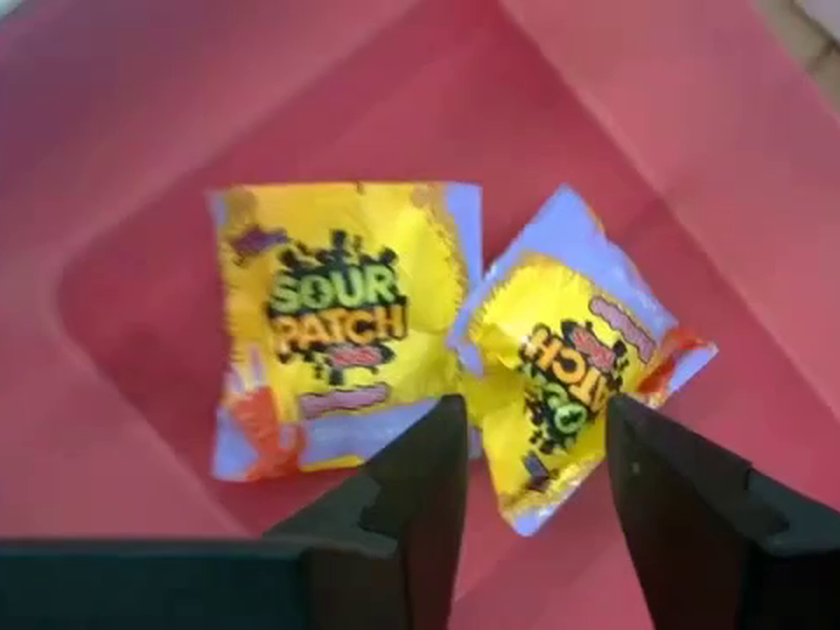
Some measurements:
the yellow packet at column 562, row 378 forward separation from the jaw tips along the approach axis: 4.3 centimeters.
